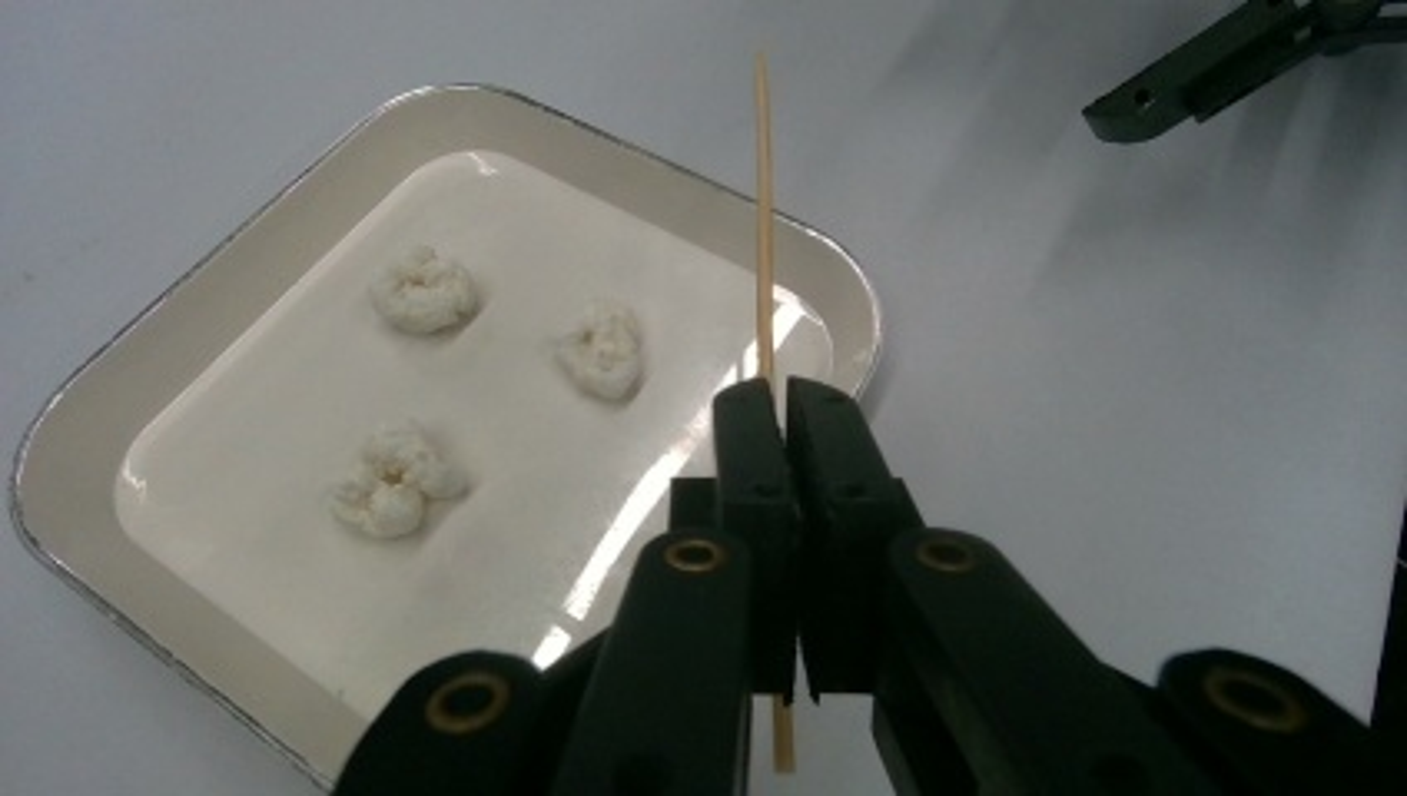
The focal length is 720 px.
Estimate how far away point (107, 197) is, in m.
0.205
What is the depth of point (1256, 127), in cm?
21.6
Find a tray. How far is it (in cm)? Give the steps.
Position in the image: (187, 452)
Endpoints: (193, 682), (624, 143)
Size in pixels = sqrt((624 - 193)^2 + (682 - 143)^2) = 690 px
Actual size: about 15.1 cm
Depth = focal length * actual size / size in pixels = 720 * 15.1 / 690 = 15.8 cm
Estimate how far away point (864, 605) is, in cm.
7.6
